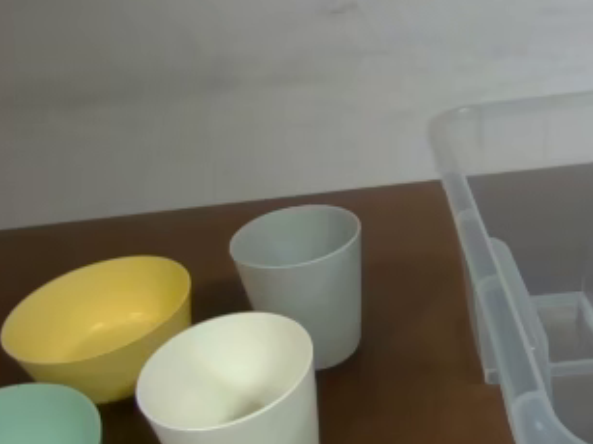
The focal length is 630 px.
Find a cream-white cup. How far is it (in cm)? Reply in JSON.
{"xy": [226, 381], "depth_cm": 30.9}
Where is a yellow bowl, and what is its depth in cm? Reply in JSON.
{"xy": [84, 329], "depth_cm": 44.4}
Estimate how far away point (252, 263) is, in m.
0.350
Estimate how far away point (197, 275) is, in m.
0.513
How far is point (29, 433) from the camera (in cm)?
33.6
